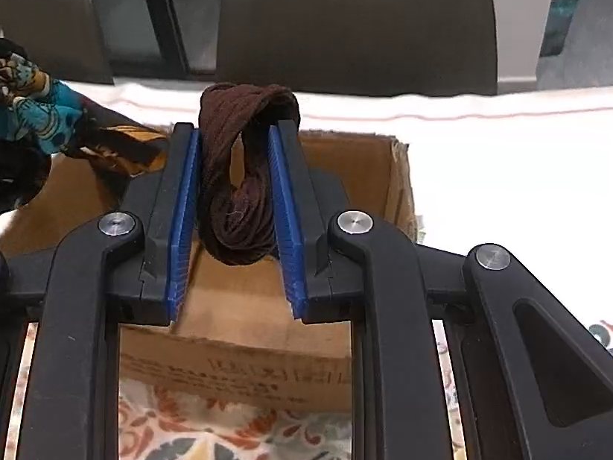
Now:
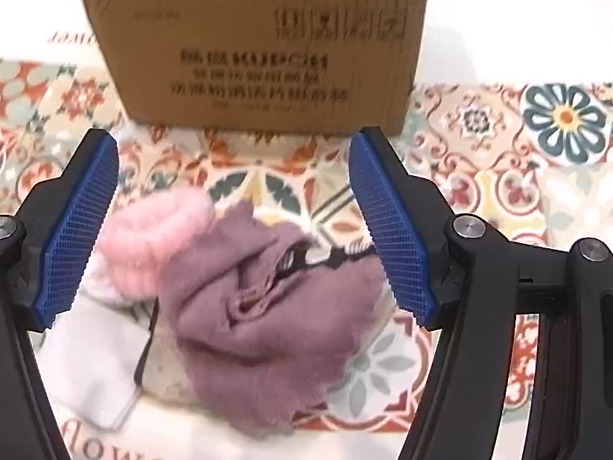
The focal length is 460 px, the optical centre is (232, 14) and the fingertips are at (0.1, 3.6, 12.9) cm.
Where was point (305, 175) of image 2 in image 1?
[257, 450]
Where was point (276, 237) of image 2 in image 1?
out of view
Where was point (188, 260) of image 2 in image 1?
out of view
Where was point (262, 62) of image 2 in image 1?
[201, 375]
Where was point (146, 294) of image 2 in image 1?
out of view
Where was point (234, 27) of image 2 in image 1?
[166, 355]
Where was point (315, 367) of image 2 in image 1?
out of view
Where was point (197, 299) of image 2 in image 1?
out of view
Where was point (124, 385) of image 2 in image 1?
out of view
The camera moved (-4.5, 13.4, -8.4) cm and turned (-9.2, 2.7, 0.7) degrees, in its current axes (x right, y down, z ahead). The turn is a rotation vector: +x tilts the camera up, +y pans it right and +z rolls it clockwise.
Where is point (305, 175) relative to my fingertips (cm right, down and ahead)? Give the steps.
Match in image 1: (257, 450)
Lens distortion: too large to triangulate
Depth ≈ 33.3 cm
Right of the camera ≈ 5.5 cm
Down from the camera ≈ 12.2 cm
Offset = (right, down, depth) − fingertips = (5.5, 12.2, 33.3) − (0.1, 3.6, 12.9) = (5.4, 8.6, 20.4) cm
Would closing now pinch that exact spot? no
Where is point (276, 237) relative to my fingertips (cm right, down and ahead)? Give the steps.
Match in image 1: out of view, so can't triangulate
Depth ≈ 26.8 cm
Right of the camera ≈ 2.8 cm
Down from the camera ≈ 14.2 cm
Offset = (right, down, depth) − fingertips = (2.8, 14.2, 26.8) − (0.1, 3.6, 12.9) = (2.7, 10.6, 13.9) cm
Would closing now pinch that exact spot? no
